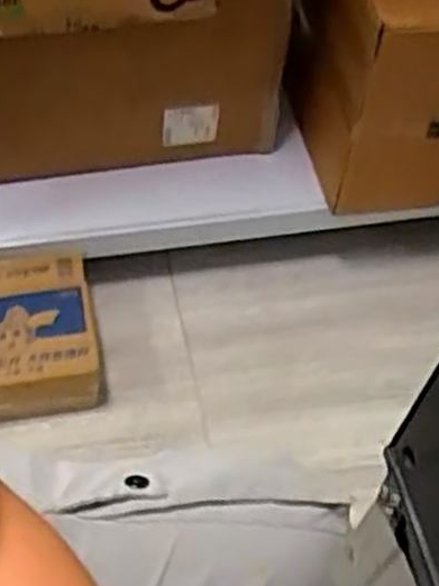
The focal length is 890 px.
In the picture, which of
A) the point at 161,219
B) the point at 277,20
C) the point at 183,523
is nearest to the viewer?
the point at 183,523

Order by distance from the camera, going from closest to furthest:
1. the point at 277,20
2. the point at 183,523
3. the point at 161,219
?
the point at 183,523
the point at 277,20
the point at 161,219

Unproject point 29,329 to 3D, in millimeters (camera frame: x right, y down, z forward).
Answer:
(-263, 50, 1236)

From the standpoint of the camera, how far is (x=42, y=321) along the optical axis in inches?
49.00

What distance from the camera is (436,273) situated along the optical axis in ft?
4.918

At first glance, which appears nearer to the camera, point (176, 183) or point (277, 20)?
point (277, 20)

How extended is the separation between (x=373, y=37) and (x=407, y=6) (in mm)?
54

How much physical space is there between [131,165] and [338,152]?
32.6 cm

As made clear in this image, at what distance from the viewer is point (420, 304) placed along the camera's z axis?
1465 millimetres

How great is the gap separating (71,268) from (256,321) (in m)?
0.296

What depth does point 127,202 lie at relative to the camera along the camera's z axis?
1363 mm

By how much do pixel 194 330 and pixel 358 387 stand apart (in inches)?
10.24

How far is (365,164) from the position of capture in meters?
1.274

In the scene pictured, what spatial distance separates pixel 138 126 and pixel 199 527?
0.836m

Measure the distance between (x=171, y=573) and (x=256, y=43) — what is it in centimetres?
83.9

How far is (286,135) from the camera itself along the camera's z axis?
1.411m

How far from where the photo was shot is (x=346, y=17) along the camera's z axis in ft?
3.563

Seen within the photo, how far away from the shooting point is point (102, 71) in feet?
3.917

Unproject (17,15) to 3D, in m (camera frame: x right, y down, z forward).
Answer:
(-0.246, -0.337, 1.038)

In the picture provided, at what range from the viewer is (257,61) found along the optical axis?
1.273 meters

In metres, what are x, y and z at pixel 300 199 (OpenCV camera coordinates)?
(0.123, -0.144, 1.355)

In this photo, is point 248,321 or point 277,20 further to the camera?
point 248,321
